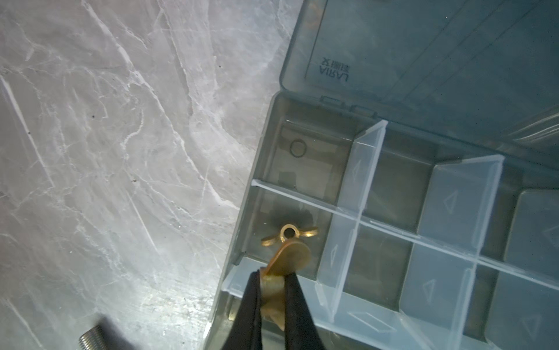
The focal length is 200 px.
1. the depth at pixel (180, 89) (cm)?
Approximately 20 cm.
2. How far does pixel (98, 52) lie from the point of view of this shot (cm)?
Approximately 20 cm.
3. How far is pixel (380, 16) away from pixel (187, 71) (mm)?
Approximately 194 mm.
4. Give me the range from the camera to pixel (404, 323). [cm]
Approximately 15 cm.
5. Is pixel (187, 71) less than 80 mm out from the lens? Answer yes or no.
No.
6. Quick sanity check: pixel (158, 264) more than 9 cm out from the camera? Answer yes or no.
Yes.
